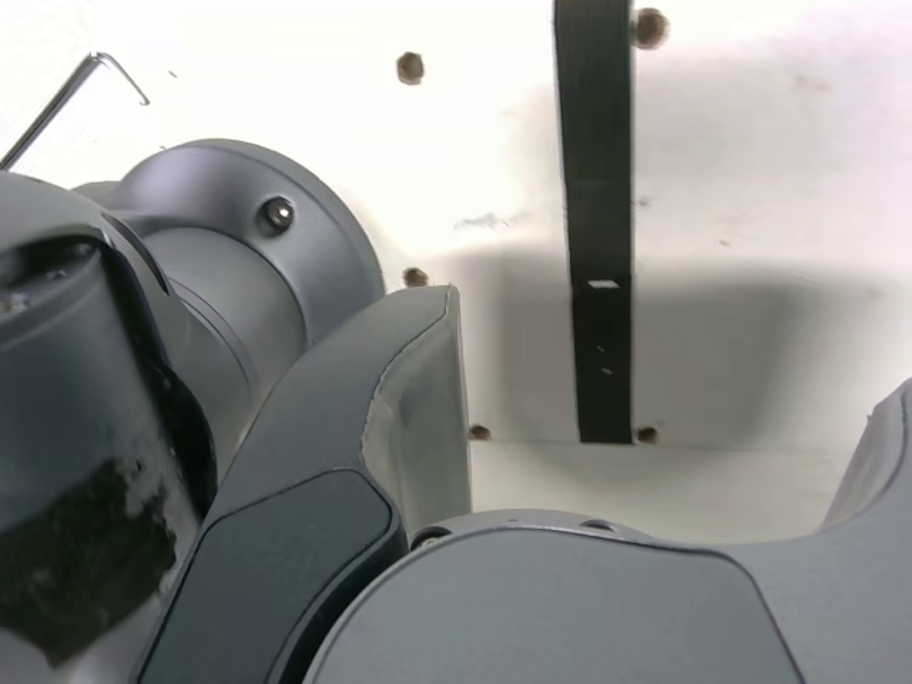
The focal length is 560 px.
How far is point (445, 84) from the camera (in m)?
0.158
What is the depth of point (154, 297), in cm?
12.2
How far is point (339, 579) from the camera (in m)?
0.062
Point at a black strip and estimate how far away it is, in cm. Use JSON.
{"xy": [590, 27], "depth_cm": 14.3}
